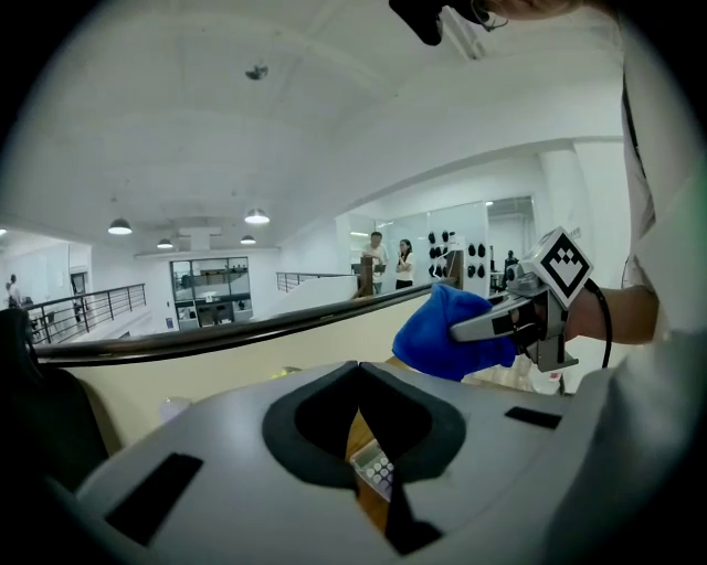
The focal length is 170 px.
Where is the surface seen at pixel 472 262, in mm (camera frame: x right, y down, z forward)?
(2344, -370, 2949)

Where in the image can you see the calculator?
[376, 473]

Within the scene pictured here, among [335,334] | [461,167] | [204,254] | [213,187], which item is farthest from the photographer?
[204,254]

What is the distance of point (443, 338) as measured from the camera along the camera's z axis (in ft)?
0.589

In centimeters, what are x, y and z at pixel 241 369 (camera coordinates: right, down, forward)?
(-30.3, 23.6, 36.1)

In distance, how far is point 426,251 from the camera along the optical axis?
146.12 inches

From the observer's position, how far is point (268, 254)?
6.328m

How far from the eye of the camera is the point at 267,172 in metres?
3.099

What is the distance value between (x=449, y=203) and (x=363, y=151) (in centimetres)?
213.9

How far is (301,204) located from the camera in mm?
3906

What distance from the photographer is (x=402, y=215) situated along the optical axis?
403.5 centimetres

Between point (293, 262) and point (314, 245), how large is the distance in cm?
157.7

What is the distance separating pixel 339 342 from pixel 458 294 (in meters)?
0.468

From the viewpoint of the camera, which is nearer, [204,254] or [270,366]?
[270,366]

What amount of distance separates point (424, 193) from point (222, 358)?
427.8 centimetres

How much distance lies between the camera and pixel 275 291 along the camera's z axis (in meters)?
6.598

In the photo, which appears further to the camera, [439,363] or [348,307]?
[348,307]

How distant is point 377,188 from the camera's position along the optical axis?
6.948 ft
